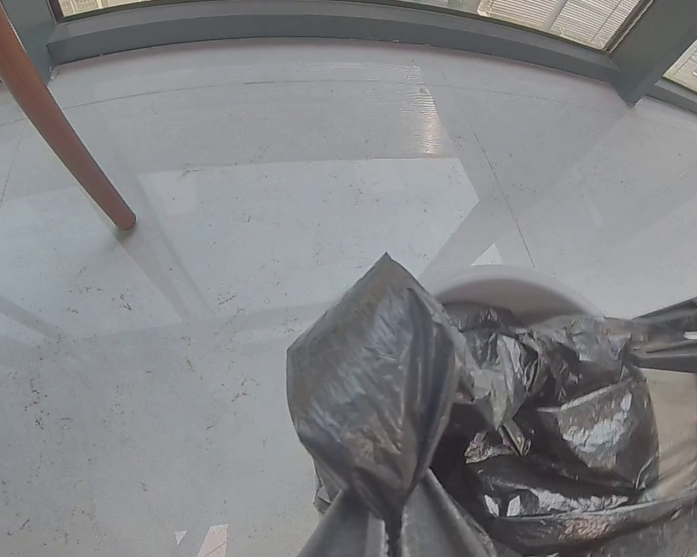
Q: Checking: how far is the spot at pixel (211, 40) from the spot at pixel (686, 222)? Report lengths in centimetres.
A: 111.9 cm
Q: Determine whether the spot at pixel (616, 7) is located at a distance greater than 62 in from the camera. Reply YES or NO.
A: NO
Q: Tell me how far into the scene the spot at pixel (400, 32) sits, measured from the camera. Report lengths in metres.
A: 0.594 m
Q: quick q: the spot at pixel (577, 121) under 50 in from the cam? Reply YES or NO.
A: YES
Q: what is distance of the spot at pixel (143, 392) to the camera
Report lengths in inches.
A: 13.5 in
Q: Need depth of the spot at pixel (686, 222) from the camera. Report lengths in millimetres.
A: 643 mm
